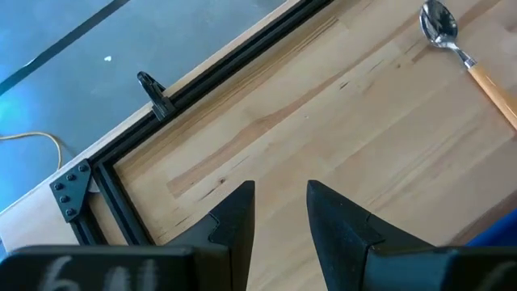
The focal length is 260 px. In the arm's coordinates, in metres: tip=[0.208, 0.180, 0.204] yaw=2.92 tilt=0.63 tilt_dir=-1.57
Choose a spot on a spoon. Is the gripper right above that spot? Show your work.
Spoon: at (439, 24)
Going straight down, the gripper lands at: (298, 209)
Gap right in the image ≈ 0.188 m
Gap up in the image ≈ 0.226 m
Image right, in the arm's axes = (cos(yaw), sin(yaw)) = (cos(2.92), sin(2.92)) = (-0.976, 0.220)
Image up, in the arm's axes = (-sin(yaw), cos(yaw)) = (-0.220, -0.976)
Move = gap right · image right + gap up · image up = 0.188 · (-0.976, 0.220) + 0.226 · (-0.220, -0.976) = (-0.233, -0.179) m
Target = tip + move = (0.208, 0.180) + (-0.233, -0.179) = (-0.025, 0.001) m
Distance to move = √((-0.233)² + (-0.179)²) = 0.294 m
Lined up (within 0.02 m)? 0.294 ≥ 0.02, so no
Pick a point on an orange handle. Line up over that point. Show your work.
Orange handle: at (505, 102)
Going straight down, the gripper lands at: (298, 209)
Gap right in the image ≈ 0.250 m
Gap up in the image ≈ 0.121 m
Image right, in the arm's axes = (cos(yaw), sin(yaw)) = (cos(2.92), sin(2.92)) = (-0.976, 0.220)
Image up, in the arm's axes = (-sin(yaw), cos(yaw)) = (-0.220, -0.976)
Move = gap right · image right + gap up · image up = 0.250 · (-0.976, 0.220) + 0.121 · (-0.220, -0.976) = (-0.271, -0.063) m
Target = tip + move = (0.208, 0.180) + (-0.271, -0.063) = (-0.063, 0.117) m
Distance to move = √((-0.271)² + (-0.063)²) = 0.278 m
Lined up before moving (within 0.02 m)? 0.278 ≥ 0.02, so no
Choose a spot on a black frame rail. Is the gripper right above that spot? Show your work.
Black frame rail: at (70, 185)
Going straight down, the gripper lands at: (298, 209)
Gap right in the image ≈ -0.295 m
Gap up in the image ≈ 0.033 m
Image right, in the arm's axes = (cos(yaw), sin(yaw)) = (cos(2.92), sin(2.92)) = (-0.976, 0.220)
Image up, in the arm's axes = (-sin(yaw), cos(yaw)) = (-0.220, -0.976)
Move = gap right · image right + gap up · image up = -0.295 · (-0.976, 0.220) + 0.033 · (-0.220, -0.976) = (0.281, -0.097) m
Target = tip + move = (0.208, 0.180) + (0.281, -0.097) = (0.489, 0.083) m
Distance to move = √(0.281² + (-0.097)²) = 0.297 m
Lined up (within 0.02 m)? 0.297 ≥ 0.02, so no
